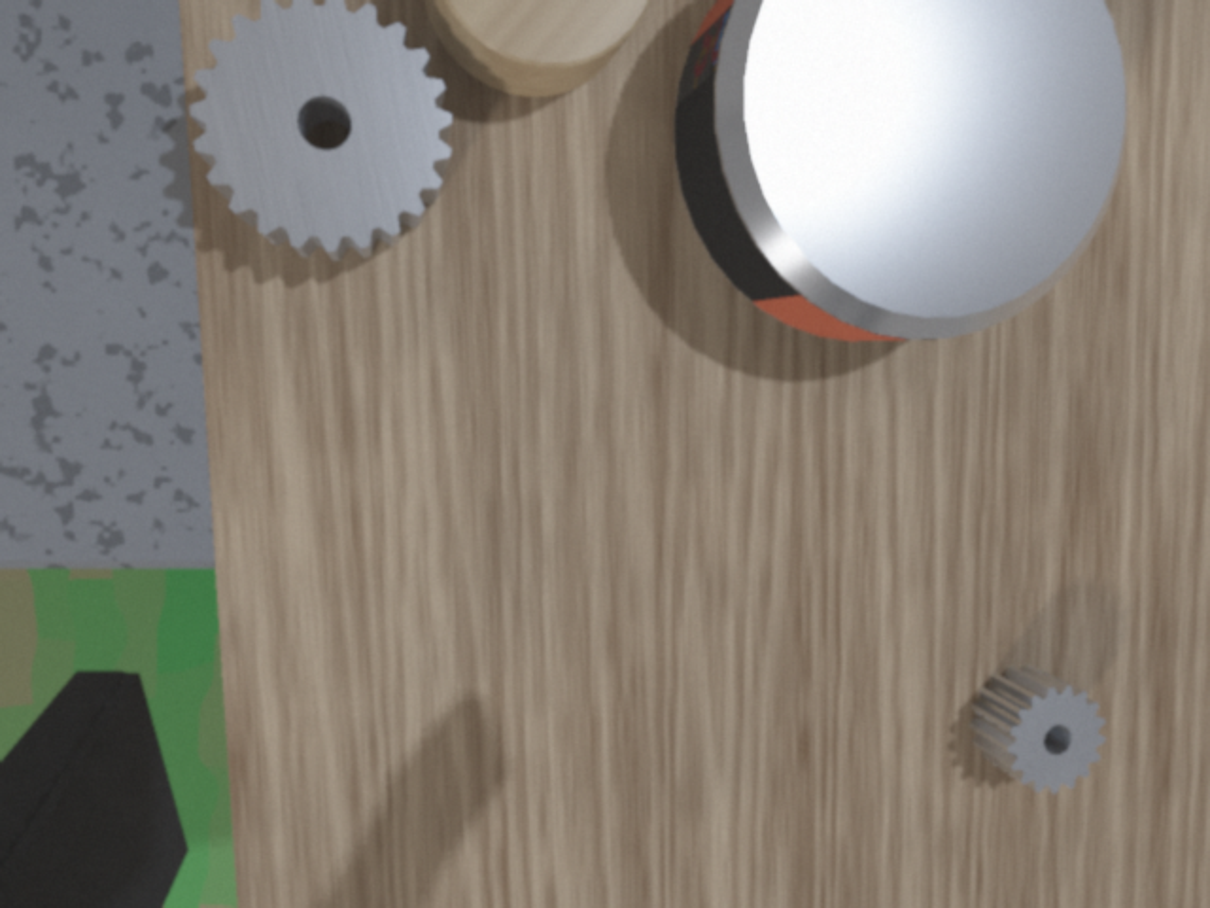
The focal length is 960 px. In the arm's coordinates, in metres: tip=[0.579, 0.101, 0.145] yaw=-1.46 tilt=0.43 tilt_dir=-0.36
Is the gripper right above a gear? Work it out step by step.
Gear: at (309, 89)
Spot straight below the gripper: (529, 519)
Error right in the image ≈ -0.041 m
Error up in the image ≈ 0.081 m
Image right, in the arm's axes = (cos(yaw), sin(yaw)) = (cos(-1.46), sin(-1.46)) = (0.111, -0.994)
Image up, in the arm's axes = (-sin(yaw), cos(yaw)) = (0.994, 0.111)
Move = error right × image right + error up × image up = -0.041 × (0.111, -0.994) + 0.081 × (0.994, 0.111) = (0.076, 0.050) m
New position = tip + move = (0.579, 0.101) + (0.076, 0.050) = (0.655, 0.151) m
Length of the move = √(0.076² + 0.050²) = 0.091 m
Lined up (within 0.02 m)? 0.091 ≥ 0.02, so no
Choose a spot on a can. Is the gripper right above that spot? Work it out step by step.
Can: at (898, 156)
Spot straight below the gripper: (529, 519)
Error right in the image ≈ 0.062 m
Error up in the image ≈ 0.072 m
Image right, in the arm's axes = (cos(yaw), sin(yaw)) = (cos(-1.46), sin(-1.46)) = (0.111, -0.994)
Image up, in the arm's axes = (-sin(yaw), cos(yaw)) = (0.994, 0.111)
Move = error right × image right + error up × image up = 0.062 × (0.111, -0.994) + 0.072 × (0.994, 0.111) = (0.078, -0.054) m
New position = tip + move = (0.579, 0.101) + (0.078, -0.054) = (0.657, 0.047) m
Length of the move = √(0.078² + (-0.054)²) = 0.095 m
Lined up (within 0.02 m)? 0.095 ≥ 0.02, so no
